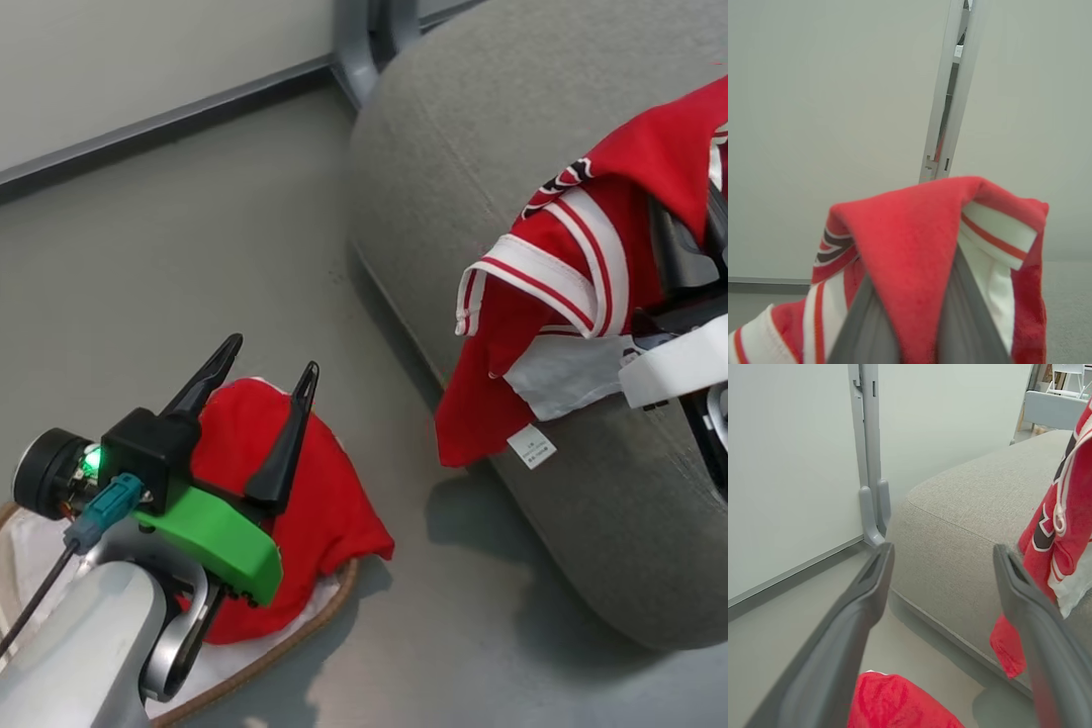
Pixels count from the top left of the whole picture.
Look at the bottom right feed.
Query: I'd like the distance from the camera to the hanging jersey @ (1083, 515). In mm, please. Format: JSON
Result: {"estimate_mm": 178}
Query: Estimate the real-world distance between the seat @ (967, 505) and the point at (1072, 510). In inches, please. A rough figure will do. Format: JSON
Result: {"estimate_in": 11}
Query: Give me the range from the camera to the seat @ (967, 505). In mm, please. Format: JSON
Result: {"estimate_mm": 448}
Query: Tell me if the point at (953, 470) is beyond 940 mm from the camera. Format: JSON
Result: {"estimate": false}
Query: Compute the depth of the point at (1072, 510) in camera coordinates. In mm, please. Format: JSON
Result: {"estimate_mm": 178}
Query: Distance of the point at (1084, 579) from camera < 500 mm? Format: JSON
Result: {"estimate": true}
